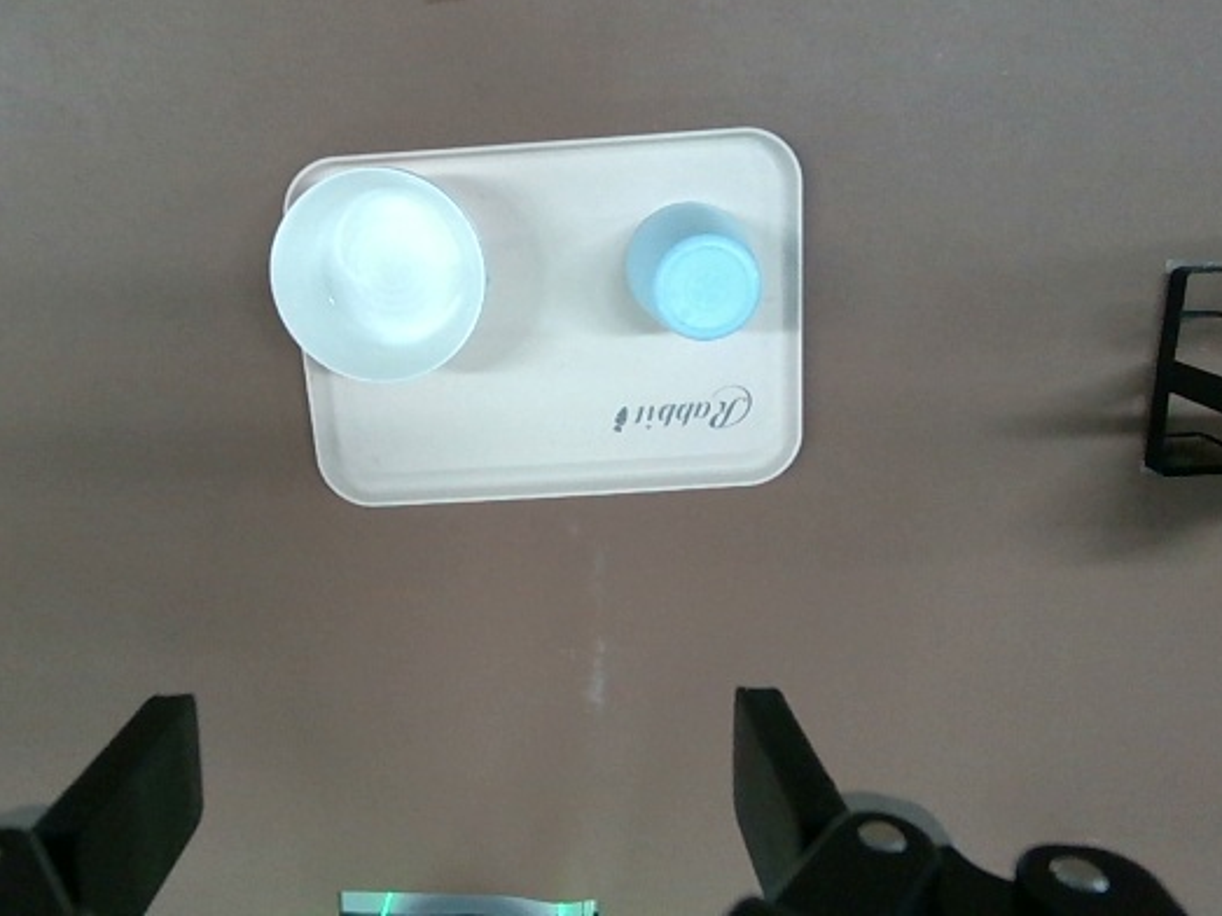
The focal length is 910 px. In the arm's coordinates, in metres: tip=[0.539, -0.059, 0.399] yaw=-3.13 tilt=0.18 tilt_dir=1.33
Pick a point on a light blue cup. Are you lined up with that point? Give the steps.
Light blue cup: pixel (690, 260)
Where the gripper would land: (541, 292)
Gap right in the image ≈ 0.075 m
Gap up in the image ≈ 0.036 m
Image right, in the arm's axes = (cos(yaw), sin(yaw)) = (cos(-3.13), sin(-3.13)) = (-1.000, -0.012)
Image up, in the arm's axes = (-sin(yaw), cos(yaw)) = (0.012, -1.000)
Move = gap right × image right + gap up × image up = 0.075 × (-1.000, -0.012) + 0.036 × (0.012, -1.000) = (-0.075, -0.037) m
Target = tip + move = (0.539, -0.059) + (-0.075, -0.037) = (0.464, -0.096) m
Distance to move = √((-0.075)² + (-0.037)²) = 0.084 m
Lined up (within 0.02 m)? 0.084 ≥ 0.02, so no
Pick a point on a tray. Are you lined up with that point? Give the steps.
Tray: pixel (571, 396)
Where the gripper would land: (541, 292)
Gap right in the image ≈ 0.018 m
Gap up in the image ≈ -0.066 m
Image right, in the arm's axes = (cos(yaw), sin(yaw)) = (cos(-3.13), sin(-3.13)) = (-1.000, -0.012)
Image up, in the arm's axes = (-sin(yaw), cos(yaw)) = (0.012, -1.000)
Move = gap right × image right + gap up × image up = 0.018 × (-1.000, -0.012) + (-0.066) × (0.012, -1.000) = (-0.019, 0.066) m
Target = tip + move = (0.539, -0.059) + (-0.019, 0.066) = (0.520, 0.007) m
Distance to move = √((-0.019)² + 0.066²) = 0.069 m
Lined up (within 0.02 m)? 0.069 ≥ 0.02, so no
